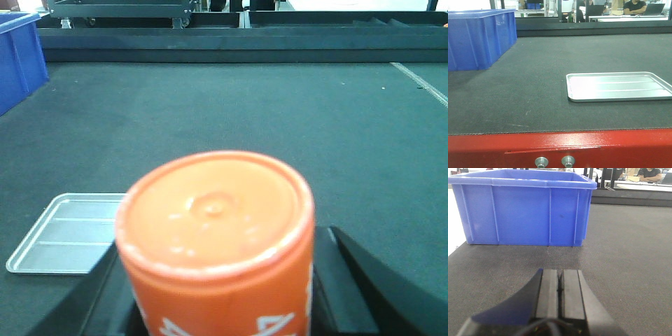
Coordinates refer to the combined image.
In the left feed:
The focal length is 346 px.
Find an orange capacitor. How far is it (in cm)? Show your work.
Pixel: (213, 224)
Edges: (116, 243), (313, 243)
Size in the image = 313 - 116 = 197 px
Physical size ≈ 4.1 cm
Depth = focal length * physical size / size in the image = 346 * 4.1 / 197 = 7.2 cm
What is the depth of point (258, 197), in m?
0.08
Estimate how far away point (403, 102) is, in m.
0.81
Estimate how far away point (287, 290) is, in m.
0.07
